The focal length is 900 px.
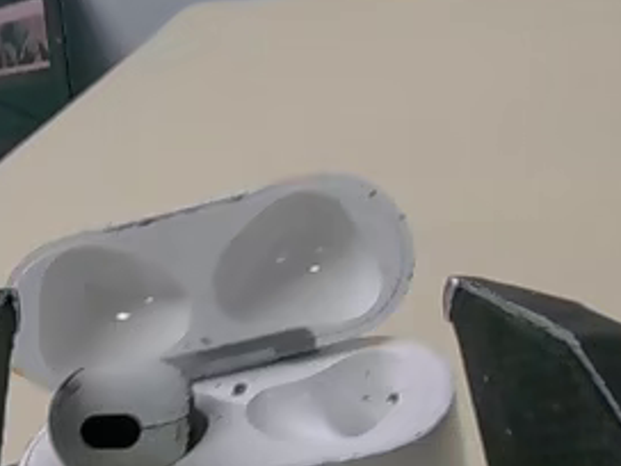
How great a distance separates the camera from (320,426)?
102 millimetres

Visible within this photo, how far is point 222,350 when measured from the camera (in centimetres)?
11.0

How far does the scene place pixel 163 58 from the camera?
0.755m

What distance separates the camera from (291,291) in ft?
0.375

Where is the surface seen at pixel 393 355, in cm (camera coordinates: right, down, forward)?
(0.9, 1.4, 10.7)

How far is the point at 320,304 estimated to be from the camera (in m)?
0.114

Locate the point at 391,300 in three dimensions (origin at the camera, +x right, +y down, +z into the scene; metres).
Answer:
(0.009, 0.008, 0.112)

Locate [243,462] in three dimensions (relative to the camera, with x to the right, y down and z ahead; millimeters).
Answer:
(-8, 25, 99)

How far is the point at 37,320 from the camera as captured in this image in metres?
0.109

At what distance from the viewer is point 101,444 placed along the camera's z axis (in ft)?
0.329

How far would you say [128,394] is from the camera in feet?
0.330

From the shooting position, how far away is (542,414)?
87 mm
